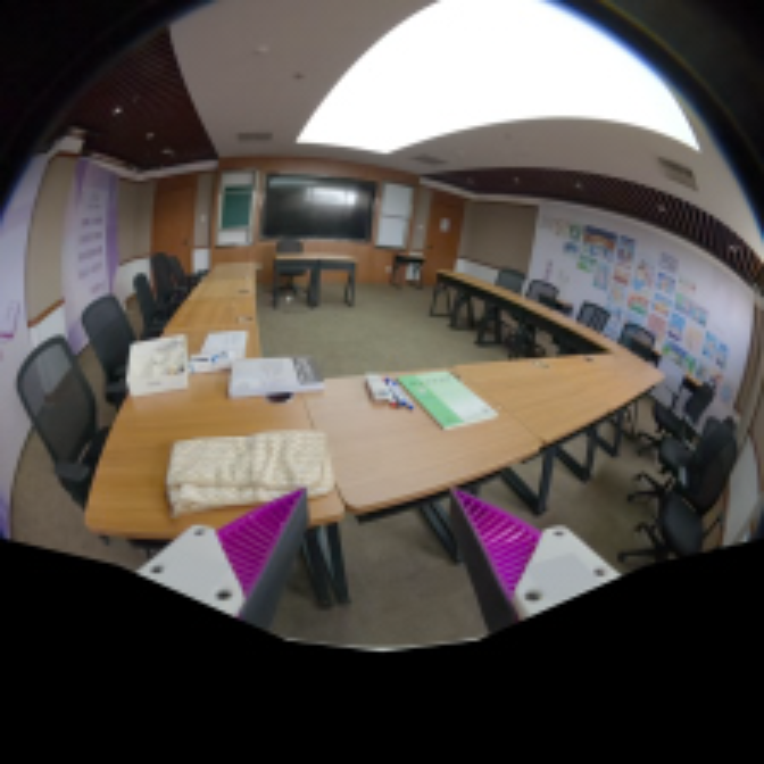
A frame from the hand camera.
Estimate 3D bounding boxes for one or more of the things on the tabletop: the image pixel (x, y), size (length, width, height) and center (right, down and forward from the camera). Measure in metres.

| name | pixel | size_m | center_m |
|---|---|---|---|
| beige patterned cloth | [260, 468] | [0.352, 0.179, 0.039] | [-0.271, 0.175, 0.540] |

